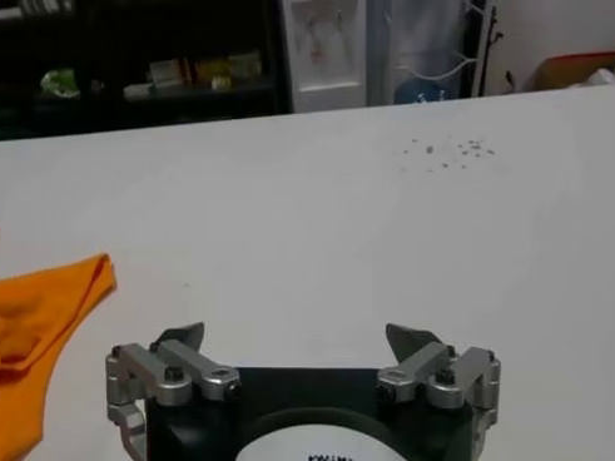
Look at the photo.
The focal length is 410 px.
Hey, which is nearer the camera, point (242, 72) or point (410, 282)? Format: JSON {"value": "point (410, 282)"}
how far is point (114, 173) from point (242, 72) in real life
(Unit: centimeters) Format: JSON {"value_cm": 142.6}
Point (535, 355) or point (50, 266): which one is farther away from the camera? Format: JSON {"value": "point (50, 266)"}
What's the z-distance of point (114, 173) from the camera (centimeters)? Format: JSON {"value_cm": 56.7}
